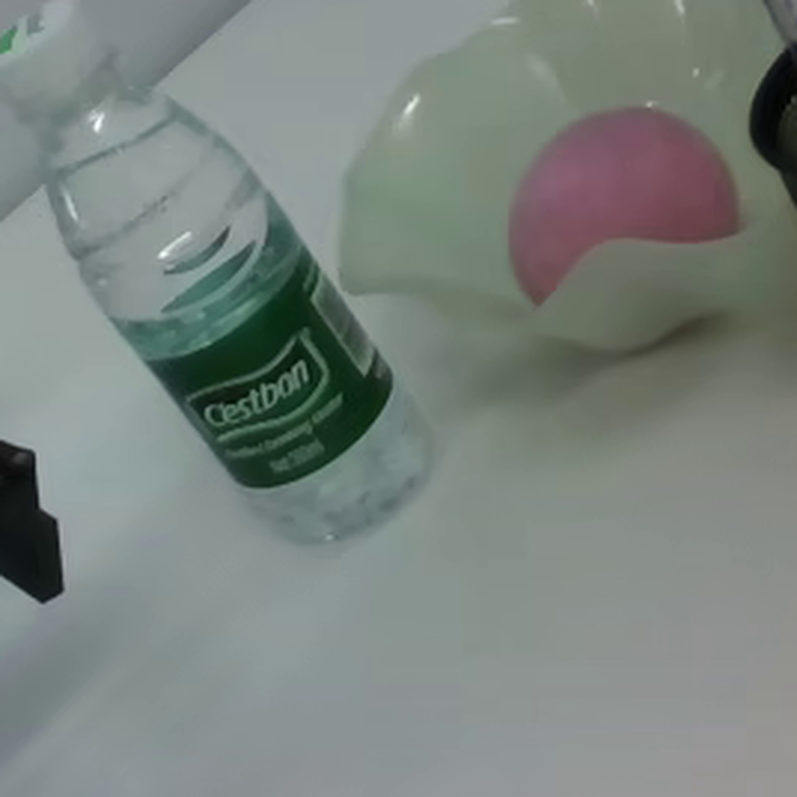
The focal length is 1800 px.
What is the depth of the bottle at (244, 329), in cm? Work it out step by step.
Physical size ≈ 18.0 cm
Edges: (16, 25), (385, 517)
Size in pixels = √((385 − 16)² + (517 − 25)²) = 615 px
Depth = focal length × physical size / size in pixels = 1800 × 18.0 / 615 = 52.7 cm
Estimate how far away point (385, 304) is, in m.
0.645
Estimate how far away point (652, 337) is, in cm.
51.9
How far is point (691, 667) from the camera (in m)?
0.421
